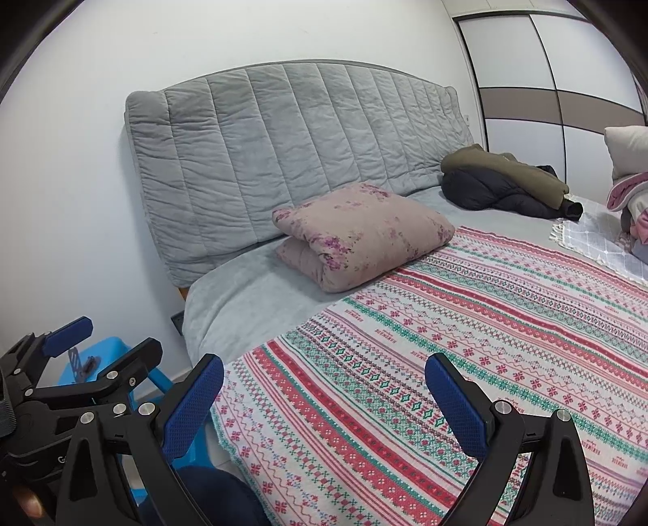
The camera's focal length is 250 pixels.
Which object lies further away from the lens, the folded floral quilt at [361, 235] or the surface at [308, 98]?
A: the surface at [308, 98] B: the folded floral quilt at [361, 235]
A: the surface at [308, 98]
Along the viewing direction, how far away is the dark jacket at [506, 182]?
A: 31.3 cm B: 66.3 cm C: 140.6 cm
B: 66.3 cm
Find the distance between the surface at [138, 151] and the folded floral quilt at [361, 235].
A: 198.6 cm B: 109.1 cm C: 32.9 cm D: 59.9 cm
D: 59.9 cm
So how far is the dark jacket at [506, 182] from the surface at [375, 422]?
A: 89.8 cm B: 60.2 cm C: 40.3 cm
A: 89.8 cm
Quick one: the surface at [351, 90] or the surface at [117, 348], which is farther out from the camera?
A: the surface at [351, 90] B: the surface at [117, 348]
A: the surface at [351, 90]
